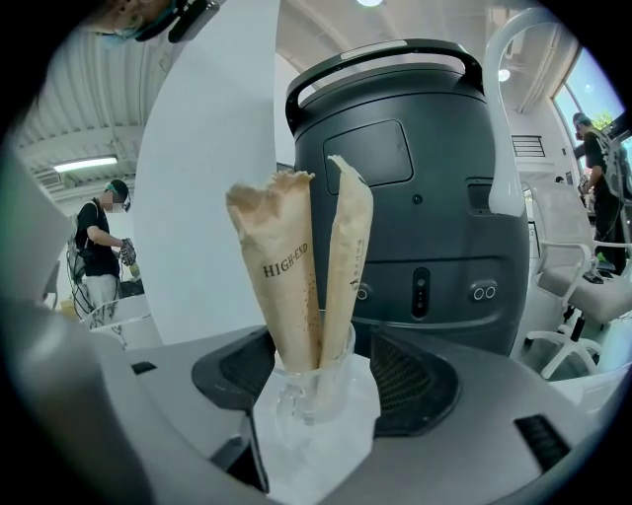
How far off is the dark grey machine at (415,197) from whoever took this picture?
Answer: ~8.2 inches
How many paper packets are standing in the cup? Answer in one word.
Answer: Two
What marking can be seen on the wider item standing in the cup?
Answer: It has the words "HIGH-END" printed on it in dark capital letters.
need distance the spot at (192,236) to the dark grey machine at (415,197)
Answer: ~13.6 inches
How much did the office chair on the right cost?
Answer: Can't tell from the photo.
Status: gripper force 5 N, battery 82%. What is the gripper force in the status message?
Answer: 5 N
is the spot at (230,324) closer than 20 inches to the camera
Answer: yes
